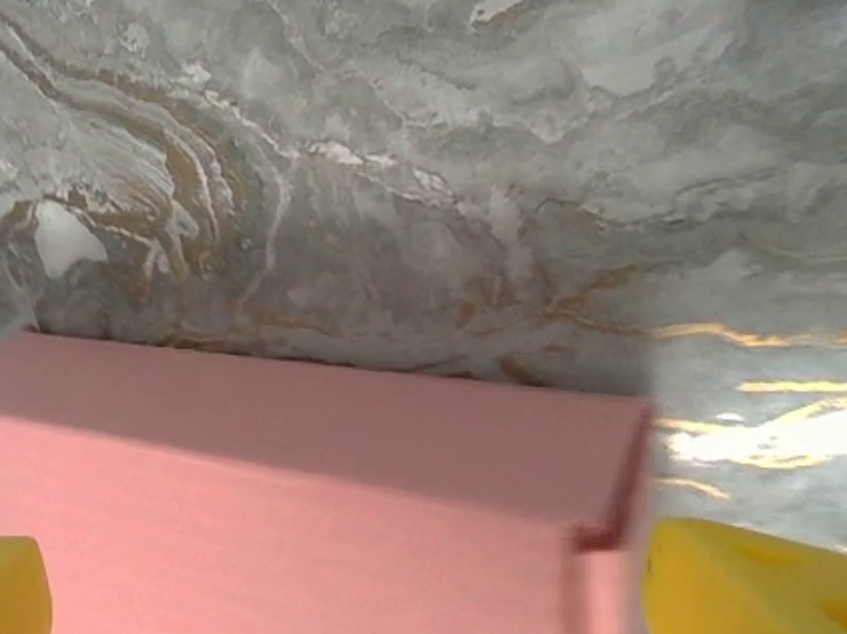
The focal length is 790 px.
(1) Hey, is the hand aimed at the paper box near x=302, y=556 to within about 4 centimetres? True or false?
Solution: True
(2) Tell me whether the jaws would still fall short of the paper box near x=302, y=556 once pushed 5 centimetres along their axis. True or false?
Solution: False
